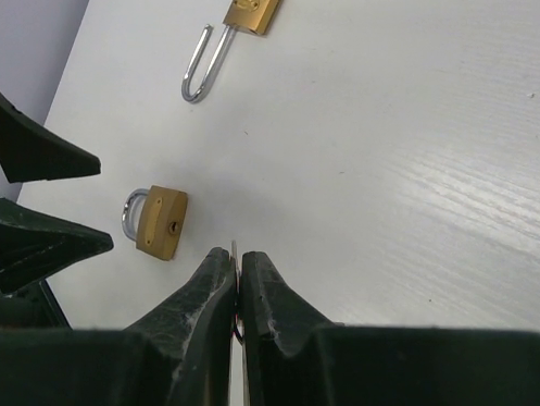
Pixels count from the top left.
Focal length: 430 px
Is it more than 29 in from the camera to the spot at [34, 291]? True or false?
false
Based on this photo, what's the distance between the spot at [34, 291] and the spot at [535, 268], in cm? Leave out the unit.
58.2
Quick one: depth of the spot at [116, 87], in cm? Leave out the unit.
55.3
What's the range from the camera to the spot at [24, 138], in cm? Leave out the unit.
32.2
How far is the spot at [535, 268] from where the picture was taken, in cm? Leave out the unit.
21.0
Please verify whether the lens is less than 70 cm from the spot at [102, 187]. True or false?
true
